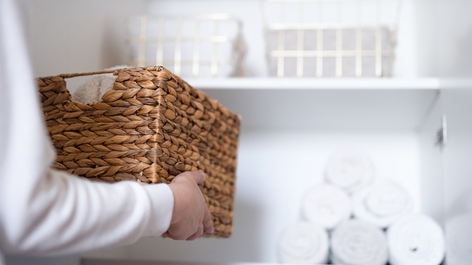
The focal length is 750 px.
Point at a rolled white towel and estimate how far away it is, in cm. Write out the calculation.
Pixel: (382, 203)
Endpoints: (353, 207), (412, 199)
Size in pixels = sqrt((412 - 353)^2 + (207 - 199)^2) = 60 px
Physical size ≈ 14.5 cm
Depth = focal length * physical size / size in pixels = 750 * 14.5 / 60 = 181.2 cm
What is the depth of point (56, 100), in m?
1.361
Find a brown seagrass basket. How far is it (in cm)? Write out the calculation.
Pixel: (146, 134)
Endpoints: (43, 103), (235, 161)
Size in pixels = sqrt((235 - 43)^2 + (161 - 103)^2) = 201 px
Physical size ≈ 35.8 cm
Depth = focal length * physical size / size in pixels = 750 * 35.8 / 201 = 133.6 cm
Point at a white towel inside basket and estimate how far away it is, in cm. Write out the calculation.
Pixel: (96, 87)
Endpoints: (76, 100), (127, 65)
Size in pixels = sqrt((127 - 76)^2 + (100 - 65)^2) = 62 px
Physical size ≈ 11.2 cm
Depth = focal length * physical size / size in pixels = 750 * 11.2 / 62 = 135.5 cm
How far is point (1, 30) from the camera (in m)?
1.037
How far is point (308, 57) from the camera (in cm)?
189.2
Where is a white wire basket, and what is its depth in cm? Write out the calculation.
Pixel: (189, 44)
Endpoints: (128, 38), (245, 50)
Size in pixels = sqrt((245 - 128)^2 + (50 - 38)^2) = 118 px
Physical size ≈ 30.0 cm
Depth = focal length * physical size / size in pixels = 750 * 30.0 / 118 = 190.7 cm
